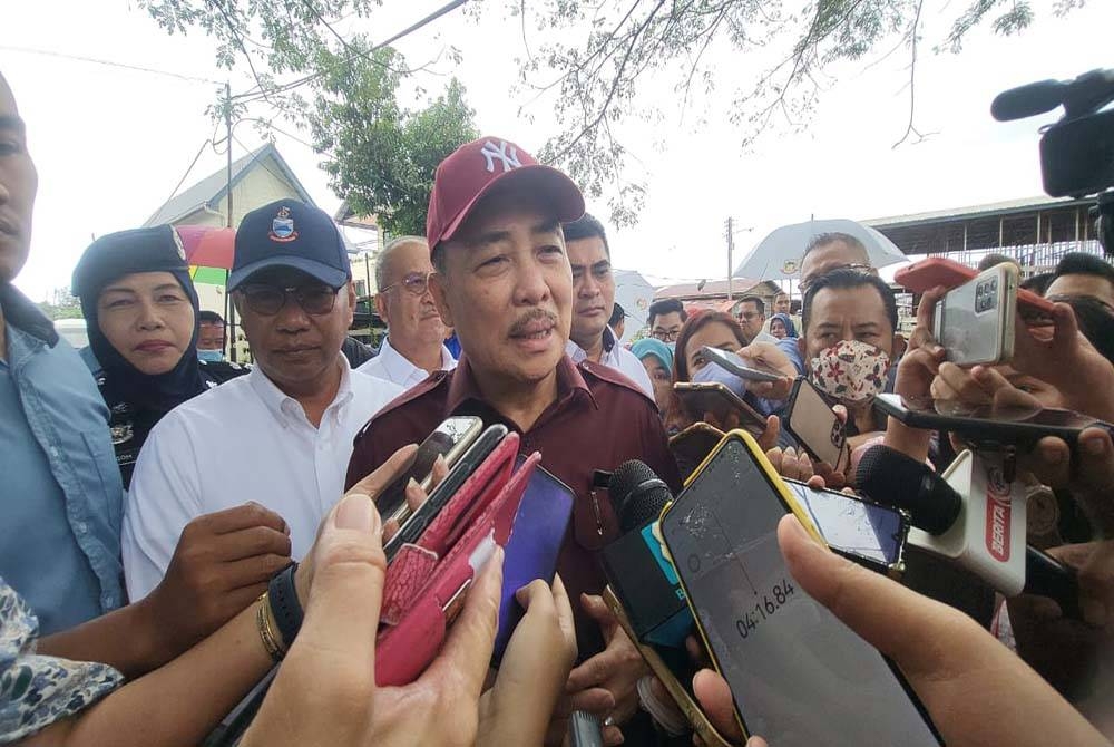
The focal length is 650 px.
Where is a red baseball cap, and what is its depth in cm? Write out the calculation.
Pixel: (484, 178)
Endpoints: (430, 193), (572, 180)
Apparent size = sqrt((572 - 430)^2 + (193 - 180)^2) = 143 px
Physical size: about 18.1 cm
Distance = focal length * physical size / apparent size = 650 * 18.1 / 143 = 82.3 cm
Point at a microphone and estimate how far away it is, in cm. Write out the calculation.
Pixel: (969, 522)
Endpoints: (867, 453), (1078, 598)
Apparent size = sqrt((1078 - 867)^2 + (598 - 453)^2) = 256 px
Physical size: about 22.2 cm
Distance = focal length * physical size / apparent size = 650 * 22.2 / 256 = 56.4 cm
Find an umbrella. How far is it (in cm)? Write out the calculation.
Pixel: (799, 236)
Endpoints: (736, 268), (888, 239)
Apparent size = sqrt((888 - 736)^2 + (268 - 239)^2) = 155 px
Physical size: about 84.0 cm
Distance = focal length * physical size / apparent size = 650 * 84.0 / 155 = 352.3 cm
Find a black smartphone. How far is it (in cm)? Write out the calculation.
Pixel: (446, 490)
Endpoints: (387, 563), (502, 425)
Apparent size = sqrt((502 - 387)^2 + (563 - 425)^2) = 180 px
Physical size: about 12.9 cm
Distance = focal length * physical size / apparent size = 650 * 12.9 / 180 = 46.6 cm
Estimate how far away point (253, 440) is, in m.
0.955
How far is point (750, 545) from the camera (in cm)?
44.1
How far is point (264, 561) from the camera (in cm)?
60.2
